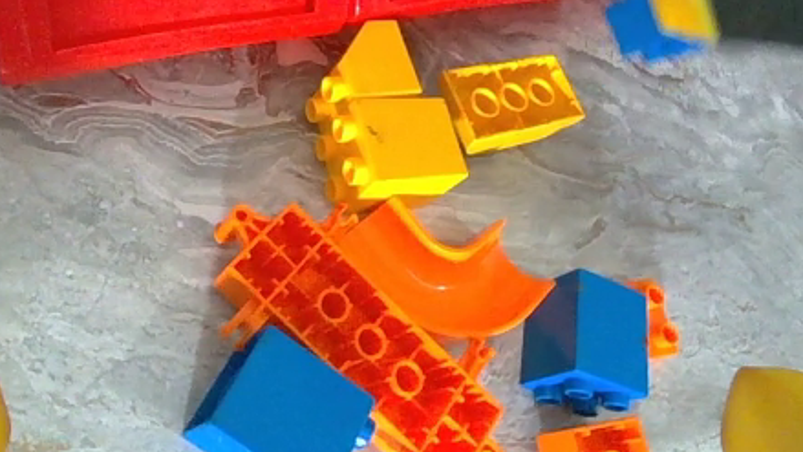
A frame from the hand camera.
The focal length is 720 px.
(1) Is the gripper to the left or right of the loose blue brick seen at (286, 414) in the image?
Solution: right
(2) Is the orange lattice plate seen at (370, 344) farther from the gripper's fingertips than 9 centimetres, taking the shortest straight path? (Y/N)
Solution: Y
